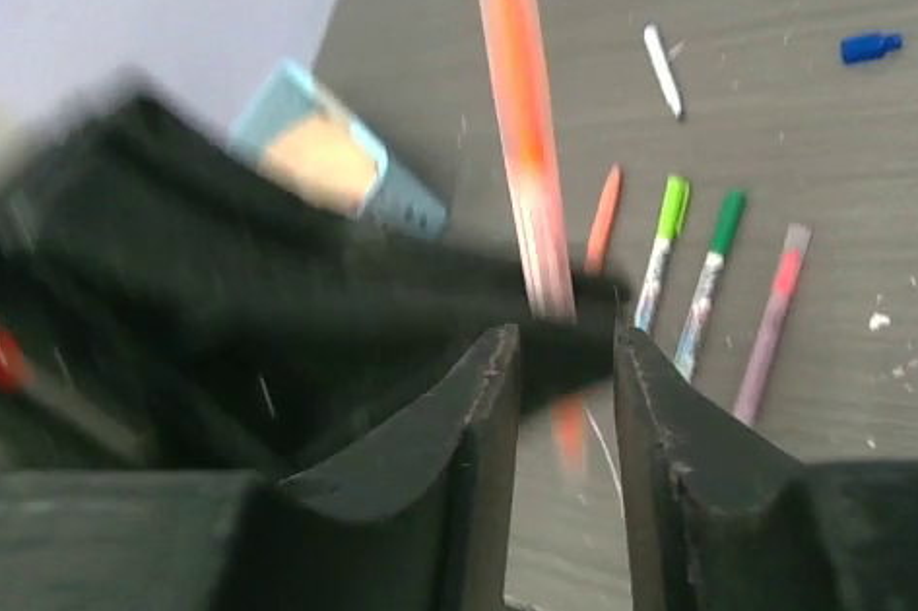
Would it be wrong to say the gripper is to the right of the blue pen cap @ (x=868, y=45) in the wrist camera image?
yes
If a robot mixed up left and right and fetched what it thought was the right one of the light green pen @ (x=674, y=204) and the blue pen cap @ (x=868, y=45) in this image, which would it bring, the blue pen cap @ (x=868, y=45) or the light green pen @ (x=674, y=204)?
the light green pen
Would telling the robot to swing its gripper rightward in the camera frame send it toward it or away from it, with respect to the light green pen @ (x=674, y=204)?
toward it
